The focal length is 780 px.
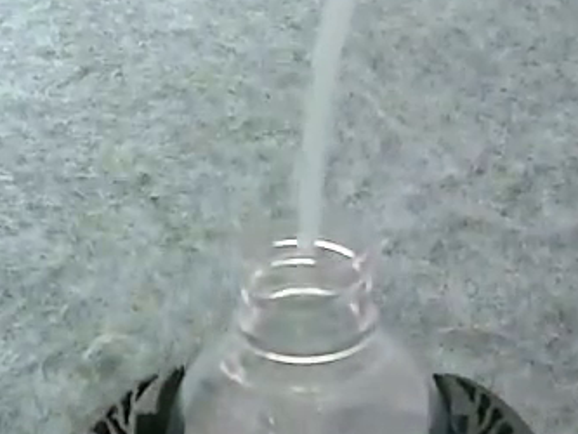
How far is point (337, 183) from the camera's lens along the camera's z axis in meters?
0.275

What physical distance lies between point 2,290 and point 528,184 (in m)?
0.180

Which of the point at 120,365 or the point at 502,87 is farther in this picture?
the point at 502,87

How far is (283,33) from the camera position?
0.318m

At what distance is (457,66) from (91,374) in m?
0.181

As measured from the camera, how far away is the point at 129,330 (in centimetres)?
24.1

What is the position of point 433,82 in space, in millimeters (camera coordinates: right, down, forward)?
(57, -53, 305)

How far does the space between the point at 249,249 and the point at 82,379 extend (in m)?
0.065

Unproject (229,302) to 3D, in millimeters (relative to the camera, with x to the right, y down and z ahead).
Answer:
(-19, 27, 247)

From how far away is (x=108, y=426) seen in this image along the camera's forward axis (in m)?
0.109

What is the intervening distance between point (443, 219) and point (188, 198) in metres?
0.088

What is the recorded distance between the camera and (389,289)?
251 mm

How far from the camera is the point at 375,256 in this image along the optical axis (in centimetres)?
25.8

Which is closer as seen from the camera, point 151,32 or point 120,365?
point 120,365

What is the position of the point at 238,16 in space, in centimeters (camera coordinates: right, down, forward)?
(-2.0, -8.2, 32.4)

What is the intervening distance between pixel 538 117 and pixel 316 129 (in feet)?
0.282

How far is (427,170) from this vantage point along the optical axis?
0.916ft

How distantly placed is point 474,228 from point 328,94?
0.257 ft

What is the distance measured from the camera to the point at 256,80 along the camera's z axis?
0.994 ft

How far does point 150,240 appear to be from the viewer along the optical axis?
0.852 feet
